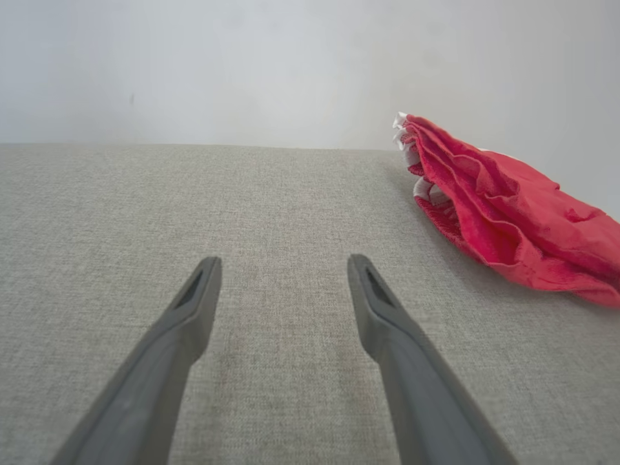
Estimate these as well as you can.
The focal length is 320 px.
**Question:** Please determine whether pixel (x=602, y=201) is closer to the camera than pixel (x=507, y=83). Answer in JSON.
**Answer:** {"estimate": false}

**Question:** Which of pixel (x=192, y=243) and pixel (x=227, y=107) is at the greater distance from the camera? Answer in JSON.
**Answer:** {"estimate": "pixel (x=227, y=107)"}

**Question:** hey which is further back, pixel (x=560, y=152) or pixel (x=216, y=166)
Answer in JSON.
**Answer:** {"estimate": "pixel (x=560, y=152)"}

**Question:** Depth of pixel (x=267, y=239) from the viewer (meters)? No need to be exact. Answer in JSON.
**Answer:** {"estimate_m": 0.20}

